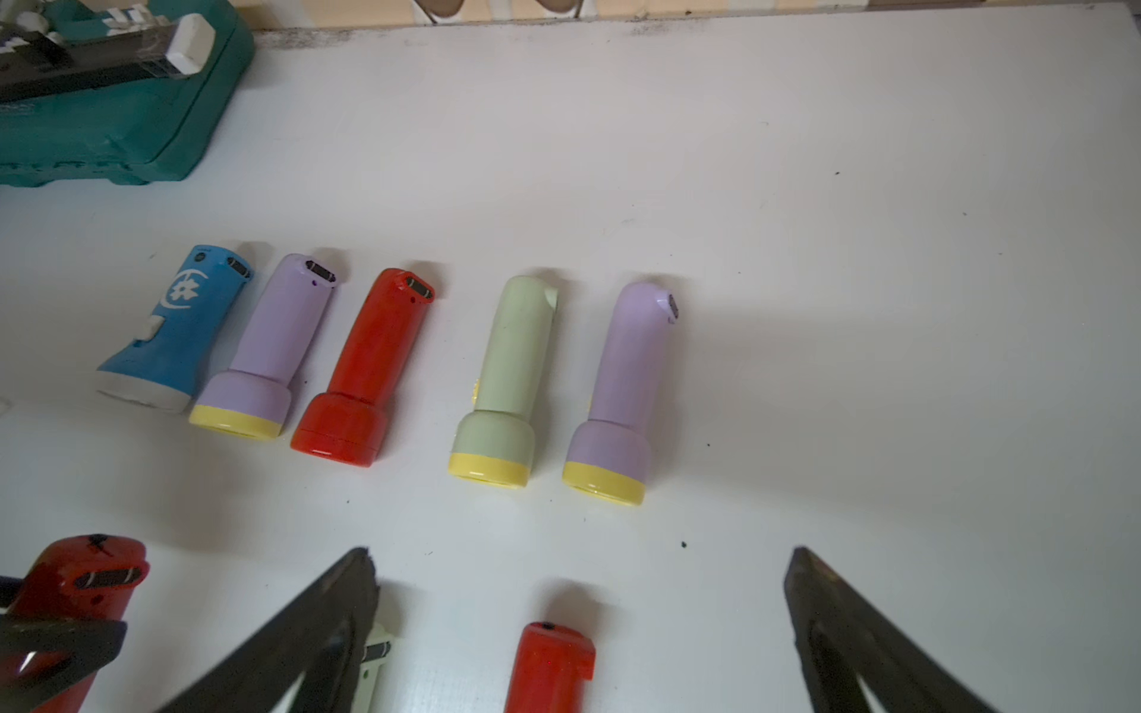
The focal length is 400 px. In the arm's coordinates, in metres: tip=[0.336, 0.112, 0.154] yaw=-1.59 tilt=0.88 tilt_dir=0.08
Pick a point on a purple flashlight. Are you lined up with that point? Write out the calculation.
Purple flashlight: pixel (608, 458)
Where the gripper would land if lowered straight down: (612, 553)
Error right in the picture ≈ 0.001 m
Error up in the picture ≈ 0.043 m
Picture right, in the arm's axes = (cos(yaw), sin(yaw)) = (cos(-1.59), sin(-1.59)) = (-0.019, -1.000)
Picture up, in the arm's axes = (-sin(yaw), cos(yaw)) = (1.000, -0.019)
Move = error right × picture right + error up × picture up = 0.001 × (-0.019, -1.000) + 0.043 × (1.000, -0.019) = (0.043, -0.002) m
New position = tip + move = (0.336, 0.112) + (0.043, -0.002) = (0.379, 0.110) m
Distance to move = √(0.043² + (-0.002)²) = 0.043 m
Lined up (within 0.02 m)? 0.043 ≥ 0.02, so no
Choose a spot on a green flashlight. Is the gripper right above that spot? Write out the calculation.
Green flashlight: pixel (493, 449)
Where the gripper would land if lowered straight down: (612, 553)
Error right in the picture ≈ -0.062 m
Error up in the picture ≈ 0.049 m
Picture right, in the arm's axes = (cos(yaw), sin(yaw)) = (cos(-1.59), sin(-1.59)) = (-0.019, -1.000)
Picture up, in the arm's axes = (-sin(yaw), cos(yaw)) = (1.000, -0.019)
Move = error right × picture right + error up × picture up = -0.062 × (-0.019, -1.000) + 0.049 × (1.000, -0.019) = (0.050, 0.061) m
New position = tip + move = (0.336, 0.112) + (0.050, 0.061) = (0.386, 0.173) m
Distance to move = √(0.050² + 0.061²) = 0.079 m
Lined up (within 0.02 m)? 0.079 ≥ 0.02, so no
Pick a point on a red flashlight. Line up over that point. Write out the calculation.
Red flashlight: pixel (342, 426)
Where the gripper would land if lowered straight down: (612, 553)
Error right in the picture ≈ -0.159 m
Error up in the picture ≈ 0.063 m
Picture right, in the arm's axes = (cos(yaw), sin(yaw)) = (cos(-1.59), sin(-1.59)) = (-0.019, -1.000)
Picture up, in the arm's axes = (-sin(yaw), cos(yaw)) = (1.000, -0.019)
Move = error right × picture right + error up × picture up = -0.159 × (-0.019, -1.000) + 0.063 × (1.000, -0.019) = (0.066, 0.158) m
New position = tip + move = (0.336, 0.112) + (0.066, 0.158) = (0.402, 0.270) m
Distance to move = √(0.066² + 0.158²) = 0.171 m
Lined up to begin with (within 0.02 m)? 0.171 ≥ 0.02, so no
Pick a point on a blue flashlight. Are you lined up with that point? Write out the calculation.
Blue flashlight: pixel (148, 375)
Where the gripper would land if lowered straight down: (612, 553)
Error right in the picture ≈ -0.309 m
Error up in the picture ≈ 0.097 m
Picture right, in the arm's axes = (cos(yaw), sin(yaw)) = (cos(-1.59), sin(-1.59)) = (-0.019, -1.000)
Picture up, in the arm's axes = (-sin(yaw), cos(yaw)) = (1.000, -0.019)
Move = error right × picture right + error up × picture up = -0.309 × (-0.019, -1.000) + 0.097 × (1.000, -0.019) = (0.103, 0.307) m
New position = tip + move = (0.336, 0.112) + (0.103, 0.307) = (0.439, 0.419) m
Distance to move = √(0.103² + 0.307²) = 0.324 m
Lined up (within 0.02 m)? 0.324 ≥ 0.02, so no
